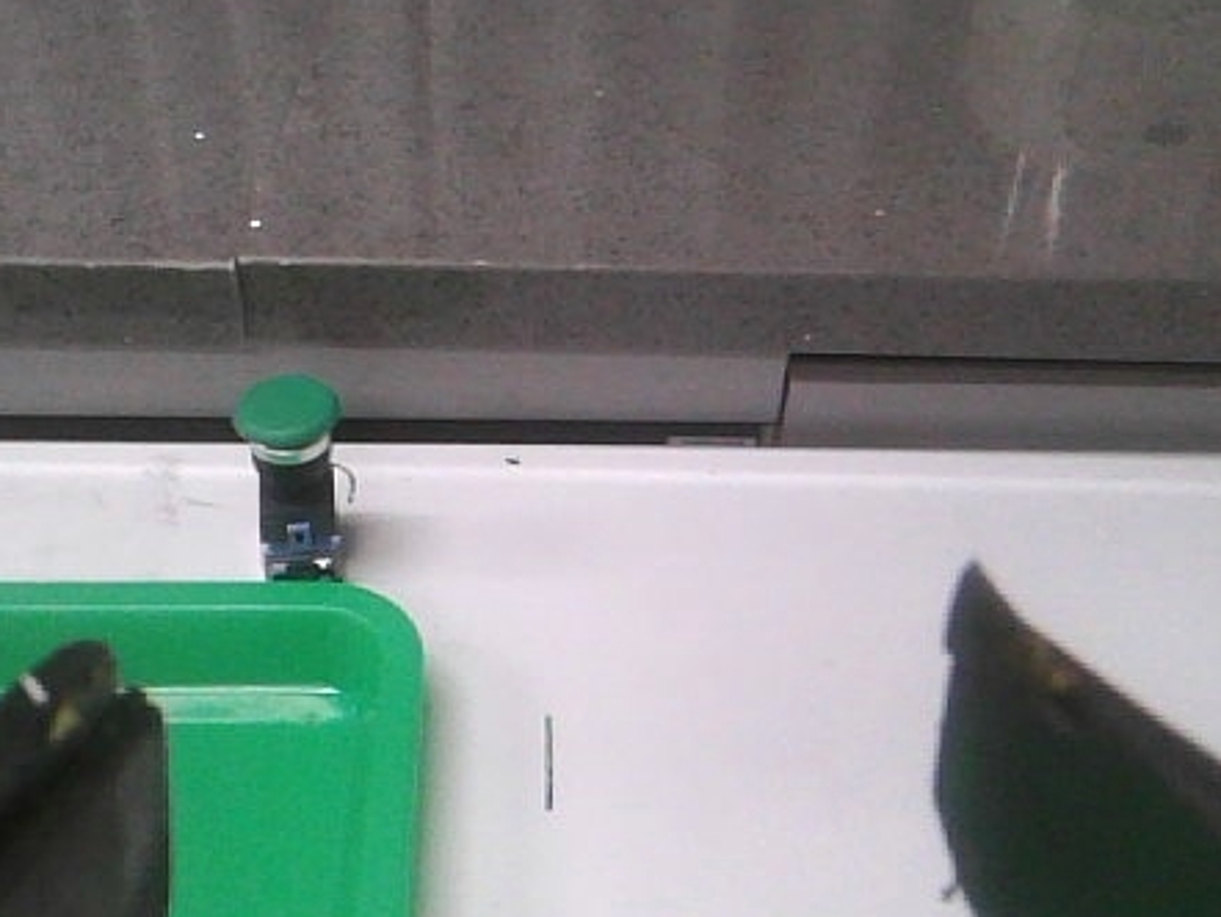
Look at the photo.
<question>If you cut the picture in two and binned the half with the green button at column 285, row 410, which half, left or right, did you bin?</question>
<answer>left</answer>
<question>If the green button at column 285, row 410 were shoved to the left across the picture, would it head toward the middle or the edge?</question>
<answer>the edge</answer>
